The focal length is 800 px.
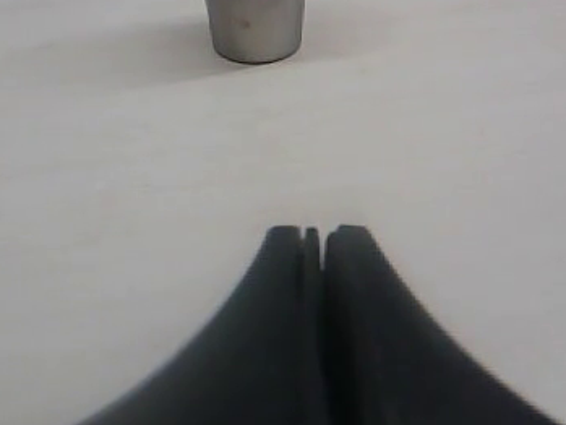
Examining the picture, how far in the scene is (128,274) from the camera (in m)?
0.377

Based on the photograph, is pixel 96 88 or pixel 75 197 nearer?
pixel 75 197

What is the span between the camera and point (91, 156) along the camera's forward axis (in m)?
0.449

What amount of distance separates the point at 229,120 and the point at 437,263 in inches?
6.41

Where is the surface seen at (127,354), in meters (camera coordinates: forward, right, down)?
(0.342, -0.063, 0.057)

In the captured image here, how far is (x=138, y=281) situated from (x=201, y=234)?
0.129ft

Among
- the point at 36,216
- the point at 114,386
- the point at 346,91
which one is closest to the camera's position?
the point at 114,386

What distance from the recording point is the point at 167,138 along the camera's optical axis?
1.507 feet

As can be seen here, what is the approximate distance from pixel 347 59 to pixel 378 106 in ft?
0.197

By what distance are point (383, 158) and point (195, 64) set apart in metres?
0.158

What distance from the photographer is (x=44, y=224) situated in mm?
407

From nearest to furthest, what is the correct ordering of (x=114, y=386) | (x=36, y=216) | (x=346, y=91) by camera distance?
1. (x=114, y=386)
2. (x=36, y=216)
3. (x=346, y=91)

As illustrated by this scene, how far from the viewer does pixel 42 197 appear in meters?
0.423

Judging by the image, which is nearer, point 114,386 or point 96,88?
point 114,386

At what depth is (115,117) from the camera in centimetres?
47.8

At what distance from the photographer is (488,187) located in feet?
1.352

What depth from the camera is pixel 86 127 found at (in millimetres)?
471

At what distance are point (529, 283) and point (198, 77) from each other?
252 millimetres

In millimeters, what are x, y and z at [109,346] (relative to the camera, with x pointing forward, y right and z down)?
(346, -71, 54)

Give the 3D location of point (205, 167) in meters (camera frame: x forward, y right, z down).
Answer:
(0.436, -0.042, -0.024)

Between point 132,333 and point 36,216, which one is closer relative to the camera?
point 132,333

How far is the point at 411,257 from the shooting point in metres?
0.377

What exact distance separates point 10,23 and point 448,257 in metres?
0.375
